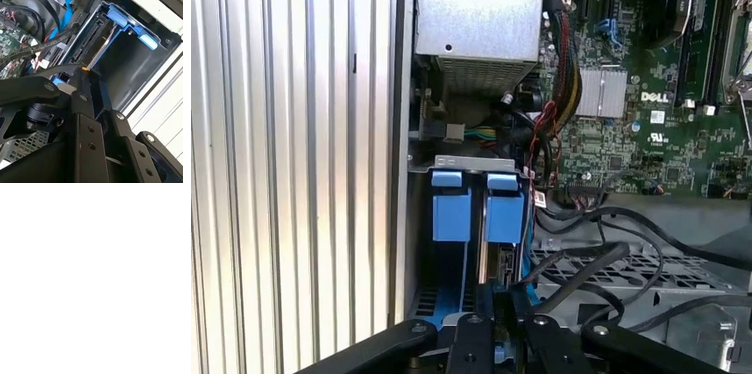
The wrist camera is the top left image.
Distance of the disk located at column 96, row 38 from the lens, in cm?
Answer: 19
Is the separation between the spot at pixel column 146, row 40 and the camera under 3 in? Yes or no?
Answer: No.
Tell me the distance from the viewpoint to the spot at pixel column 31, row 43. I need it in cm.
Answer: 31
